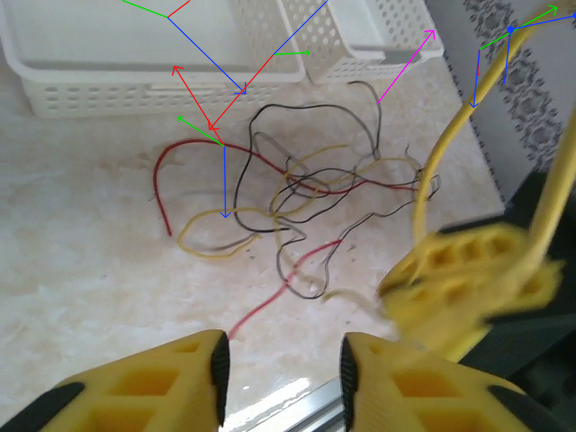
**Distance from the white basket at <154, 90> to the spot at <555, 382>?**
335mm

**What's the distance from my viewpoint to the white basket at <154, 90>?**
310mm

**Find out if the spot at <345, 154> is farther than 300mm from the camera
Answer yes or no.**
yes

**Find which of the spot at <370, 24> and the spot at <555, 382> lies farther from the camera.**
the spot at <370, 24>

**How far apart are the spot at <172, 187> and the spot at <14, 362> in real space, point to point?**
188mm

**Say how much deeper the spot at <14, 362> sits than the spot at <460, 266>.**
114mm

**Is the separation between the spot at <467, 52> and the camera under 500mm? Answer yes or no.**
no

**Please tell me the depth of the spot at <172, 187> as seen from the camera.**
351mm

